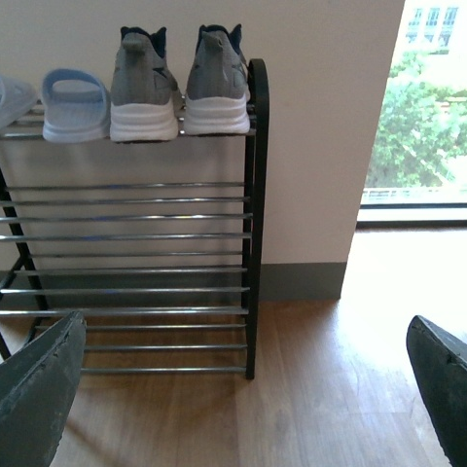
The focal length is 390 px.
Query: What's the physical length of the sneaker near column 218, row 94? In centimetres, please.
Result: about 13.2 cm
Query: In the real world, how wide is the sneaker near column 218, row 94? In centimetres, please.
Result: about 7.7 cm
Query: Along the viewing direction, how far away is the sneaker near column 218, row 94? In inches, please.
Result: about 20.0 in
